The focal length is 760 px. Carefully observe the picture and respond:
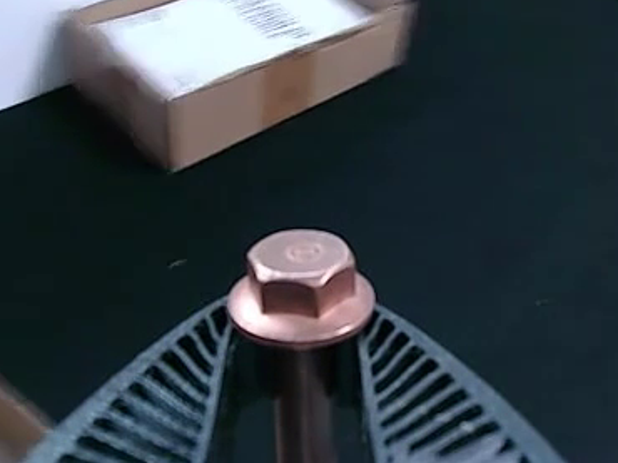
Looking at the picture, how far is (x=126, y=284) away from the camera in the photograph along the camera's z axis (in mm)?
365

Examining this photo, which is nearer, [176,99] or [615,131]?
[176,99]

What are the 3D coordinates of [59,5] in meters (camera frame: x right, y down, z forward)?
(-0.136, -0.124, 0.418)

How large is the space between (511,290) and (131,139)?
22.1 cm

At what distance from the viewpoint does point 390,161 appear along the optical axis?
447 millimetres

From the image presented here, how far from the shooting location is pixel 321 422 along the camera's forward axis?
11.1 cm

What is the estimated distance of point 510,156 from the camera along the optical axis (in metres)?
0.460

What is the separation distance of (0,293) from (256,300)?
27.2cm

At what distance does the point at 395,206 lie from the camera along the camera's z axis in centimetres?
42.1

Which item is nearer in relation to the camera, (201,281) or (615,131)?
(201,281)

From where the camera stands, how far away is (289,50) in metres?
0.427

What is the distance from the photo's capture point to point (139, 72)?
387 millimetres

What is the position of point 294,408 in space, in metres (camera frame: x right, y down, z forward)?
(-0.002, 0.025, 0.111)

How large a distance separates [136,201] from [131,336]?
8.2 cm

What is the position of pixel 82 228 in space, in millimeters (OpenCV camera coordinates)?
(-111, -2, 385)

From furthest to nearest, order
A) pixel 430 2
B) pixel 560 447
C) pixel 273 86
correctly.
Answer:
pixel 430 2 → pixel 273 86 → pixel 560 447

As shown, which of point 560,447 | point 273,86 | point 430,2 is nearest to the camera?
point 560,447

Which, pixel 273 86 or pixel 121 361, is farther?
pixel 273 86

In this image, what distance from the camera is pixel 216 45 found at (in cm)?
42.6

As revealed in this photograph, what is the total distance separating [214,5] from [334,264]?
0.378 m

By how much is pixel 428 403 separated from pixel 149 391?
3.6 cm

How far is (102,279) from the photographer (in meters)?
0.366

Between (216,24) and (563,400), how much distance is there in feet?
0.911
